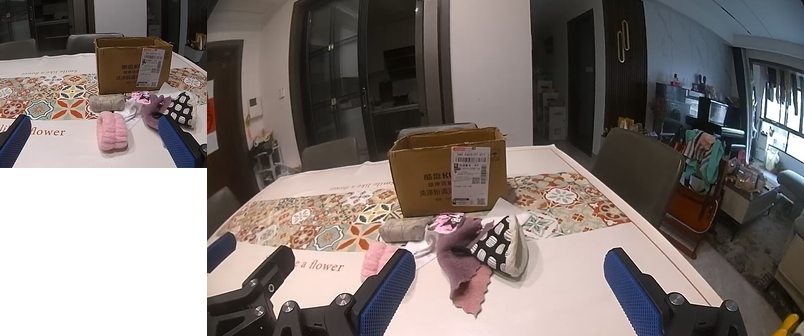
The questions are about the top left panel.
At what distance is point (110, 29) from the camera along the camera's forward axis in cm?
160.9

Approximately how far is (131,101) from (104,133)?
14.0cm

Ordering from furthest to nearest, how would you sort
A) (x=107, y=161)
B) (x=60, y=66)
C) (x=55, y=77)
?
(x=60, y=66) → (x=55, y=77) → (x=107, y=161)

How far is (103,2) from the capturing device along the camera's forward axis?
1468 millimetres

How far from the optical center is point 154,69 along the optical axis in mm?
454

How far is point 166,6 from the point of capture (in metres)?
3.069

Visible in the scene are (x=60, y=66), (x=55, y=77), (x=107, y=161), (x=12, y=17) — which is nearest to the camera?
(x=107, y=161)

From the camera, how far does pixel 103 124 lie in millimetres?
287

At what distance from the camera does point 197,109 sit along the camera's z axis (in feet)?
1.263

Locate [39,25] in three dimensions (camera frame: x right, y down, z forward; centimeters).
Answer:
(-152.5, -138.8, 324.1)

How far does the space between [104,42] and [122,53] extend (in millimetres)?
148

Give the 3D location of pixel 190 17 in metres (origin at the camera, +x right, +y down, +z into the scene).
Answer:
(1.591, -1.155, 2.270)

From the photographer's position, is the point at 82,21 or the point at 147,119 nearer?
the point at 147,119

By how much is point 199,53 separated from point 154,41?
216.3cm

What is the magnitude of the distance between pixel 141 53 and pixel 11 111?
0.418 metres

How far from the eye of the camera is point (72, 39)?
2.997 feet

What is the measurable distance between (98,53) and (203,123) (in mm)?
344

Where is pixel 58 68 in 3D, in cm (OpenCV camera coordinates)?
(-21.1, -7.3, 70.2)

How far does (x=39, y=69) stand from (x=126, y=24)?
3.970 ft

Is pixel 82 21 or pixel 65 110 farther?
pixel 82 21

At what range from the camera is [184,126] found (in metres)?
0.335

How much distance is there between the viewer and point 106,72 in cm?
44.5

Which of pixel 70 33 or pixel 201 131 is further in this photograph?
pixel 70 33
